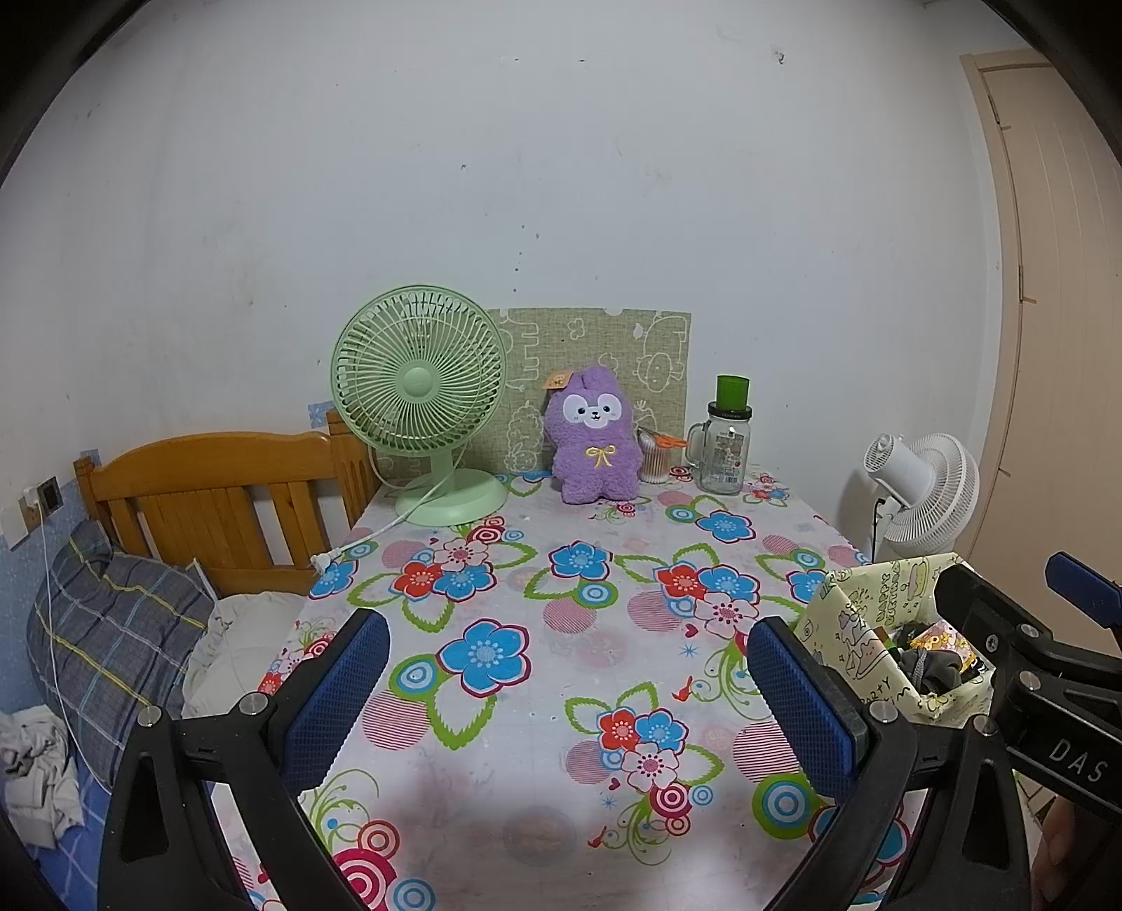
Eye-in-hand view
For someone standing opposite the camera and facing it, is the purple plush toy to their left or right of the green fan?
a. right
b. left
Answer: b
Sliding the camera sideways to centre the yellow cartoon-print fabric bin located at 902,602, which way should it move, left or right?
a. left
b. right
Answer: b
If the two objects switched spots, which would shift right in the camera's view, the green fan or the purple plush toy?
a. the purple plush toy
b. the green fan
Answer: b
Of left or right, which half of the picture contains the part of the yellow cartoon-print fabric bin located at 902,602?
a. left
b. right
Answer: b
